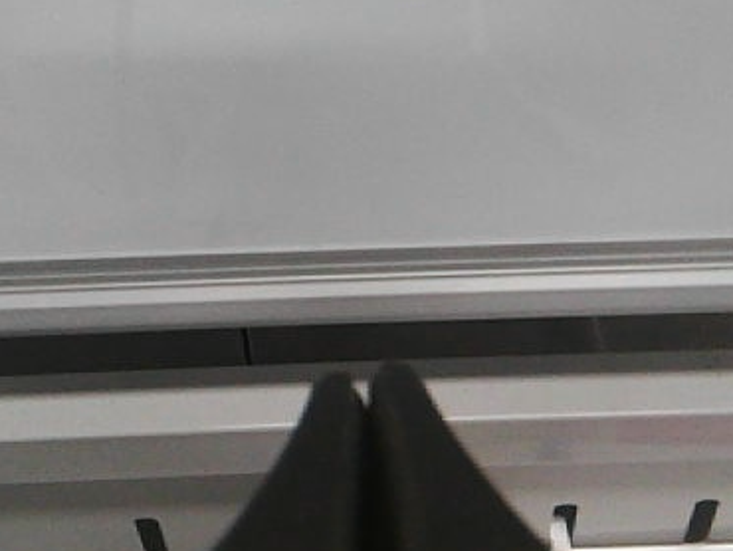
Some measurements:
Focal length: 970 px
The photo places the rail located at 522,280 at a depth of 24.7 cm.
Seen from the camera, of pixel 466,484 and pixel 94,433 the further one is pixel 94,433.
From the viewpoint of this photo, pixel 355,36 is 23.3 cm away.
